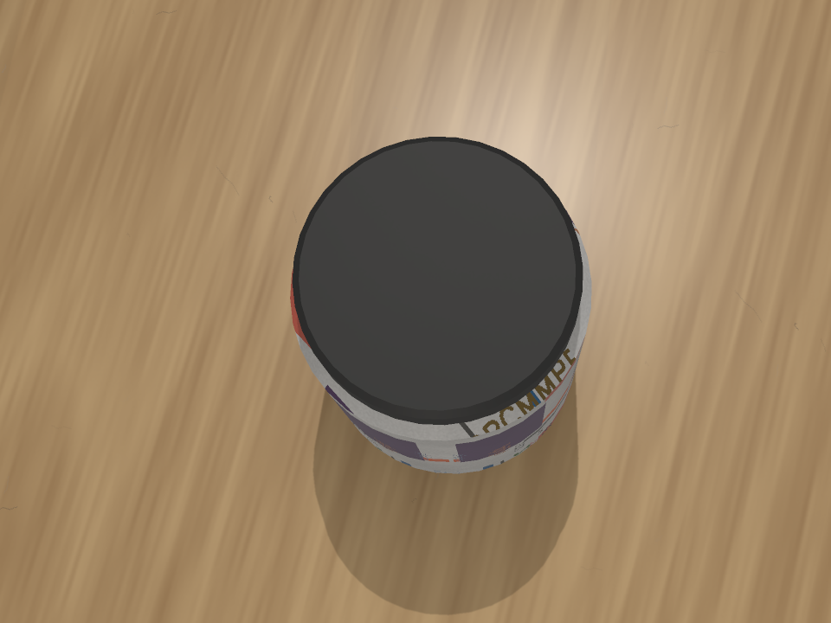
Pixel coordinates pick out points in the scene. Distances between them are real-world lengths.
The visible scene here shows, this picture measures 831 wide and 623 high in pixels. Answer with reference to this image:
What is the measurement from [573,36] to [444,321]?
0.584ft

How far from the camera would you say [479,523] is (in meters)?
0.46

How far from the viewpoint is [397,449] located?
417mm

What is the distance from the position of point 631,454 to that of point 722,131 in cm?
11.8

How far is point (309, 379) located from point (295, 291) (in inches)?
4.58

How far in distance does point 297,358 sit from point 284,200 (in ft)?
0.19

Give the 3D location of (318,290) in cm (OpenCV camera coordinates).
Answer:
(-2.5, -0.6, 36.2)

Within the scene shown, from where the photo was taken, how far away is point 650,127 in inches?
19.20

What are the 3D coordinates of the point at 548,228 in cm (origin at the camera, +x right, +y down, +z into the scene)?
(3.5, -2.2, 36.2)

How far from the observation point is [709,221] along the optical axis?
47.9 cm

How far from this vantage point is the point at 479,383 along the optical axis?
0.35 metres

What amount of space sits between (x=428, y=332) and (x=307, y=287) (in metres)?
0.03

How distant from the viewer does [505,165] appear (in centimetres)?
36.6

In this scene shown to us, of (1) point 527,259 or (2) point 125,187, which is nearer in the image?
(1) point 527,259

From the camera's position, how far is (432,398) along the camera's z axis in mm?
354

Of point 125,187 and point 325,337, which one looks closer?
point 325,337

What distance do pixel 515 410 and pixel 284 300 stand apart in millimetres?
137

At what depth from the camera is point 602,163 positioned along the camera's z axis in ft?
1.59

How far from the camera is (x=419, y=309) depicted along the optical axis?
35.9 centimetres

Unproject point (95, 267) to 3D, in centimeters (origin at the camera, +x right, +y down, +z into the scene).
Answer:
(-11.3, -1.5, 49.0)

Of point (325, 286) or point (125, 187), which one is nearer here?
point (325, 286)
